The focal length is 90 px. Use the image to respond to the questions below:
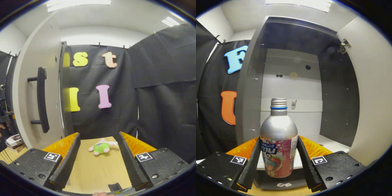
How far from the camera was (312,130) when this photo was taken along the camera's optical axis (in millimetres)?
444

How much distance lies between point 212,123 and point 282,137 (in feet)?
2.267

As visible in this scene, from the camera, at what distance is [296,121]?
0.423m

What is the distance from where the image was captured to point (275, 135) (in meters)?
0.102

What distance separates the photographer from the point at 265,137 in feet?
0.338

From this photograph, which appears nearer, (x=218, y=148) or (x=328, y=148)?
(x=328, y=148)

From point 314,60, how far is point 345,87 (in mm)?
305

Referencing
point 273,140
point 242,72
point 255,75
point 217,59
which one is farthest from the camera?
point 217,59

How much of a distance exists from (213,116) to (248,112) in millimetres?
563

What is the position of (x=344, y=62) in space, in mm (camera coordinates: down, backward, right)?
(-167, -295, 216)

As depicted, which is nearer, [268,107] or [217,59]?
[268,107]

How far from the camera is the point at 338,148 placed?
0.249 meters

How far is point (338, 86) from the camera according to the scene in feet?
1.145

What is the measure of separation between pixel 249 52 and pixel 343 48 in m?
0.362

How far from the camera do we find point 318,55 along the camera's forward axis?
20.03 inches

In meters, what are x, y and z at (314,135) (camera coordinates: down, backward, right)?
(0.236, -0.443, 0.121)

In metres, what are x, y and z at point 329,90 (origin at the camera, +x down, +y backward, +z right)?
(-0.042, -0.413, 0.182)

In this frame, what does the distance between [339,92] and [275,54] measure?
40.6 cm

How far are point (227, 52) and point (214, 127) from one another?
0.768m

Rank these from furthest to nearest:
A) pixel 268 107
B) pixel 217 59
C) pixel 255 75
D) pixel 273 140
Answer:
pixel 217 59 → pixel 268 107 → pixel 255 75 → pixel 273 140

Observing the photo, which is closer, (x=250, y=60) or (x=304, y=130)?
(x=250, y=60)

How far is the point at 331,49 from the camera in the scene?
0.357 meters

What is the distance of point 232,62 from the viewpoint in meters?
0.551
